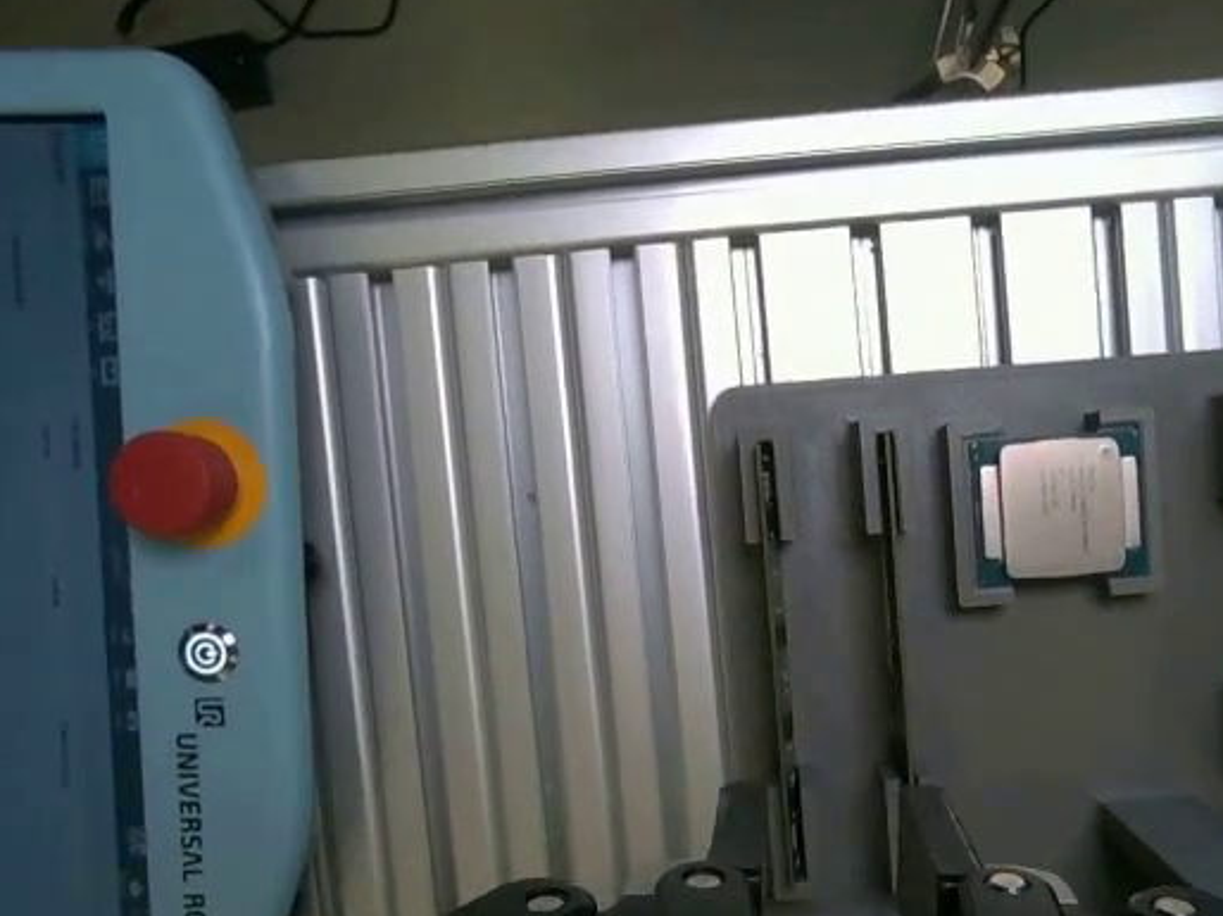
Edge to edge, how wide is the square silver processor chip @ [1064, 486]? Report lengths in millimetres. 42 mm
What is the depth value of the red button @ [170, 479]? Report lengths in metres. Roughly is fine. 0.25 m
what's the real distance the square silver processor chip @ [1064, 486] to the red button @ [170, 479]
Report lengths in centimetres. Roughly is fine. 26 cm
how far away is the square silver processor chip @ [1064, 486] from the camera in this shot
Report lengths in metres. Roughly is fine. 0.29 m
